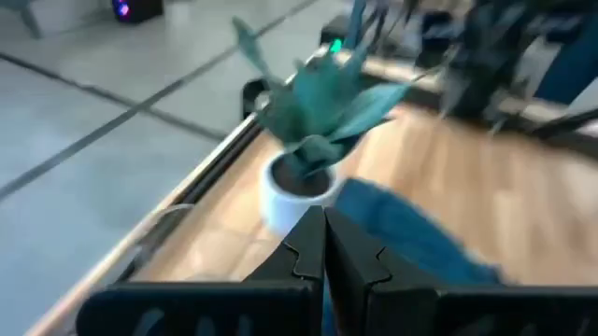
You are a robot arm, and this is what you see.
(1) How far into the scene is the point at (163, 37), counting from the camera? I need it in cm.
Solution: approx. 274.8 centimeters
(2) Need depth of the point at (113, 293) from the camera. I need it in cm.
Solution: approx. 3.4 centimeters
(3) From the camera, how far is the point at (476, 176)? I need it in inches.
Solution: approx. 19.5 inches
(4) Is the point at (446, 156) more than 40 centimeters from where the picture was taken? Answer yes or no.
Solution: yes
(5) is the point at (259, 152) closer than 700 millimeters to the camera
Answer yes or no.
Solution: yes
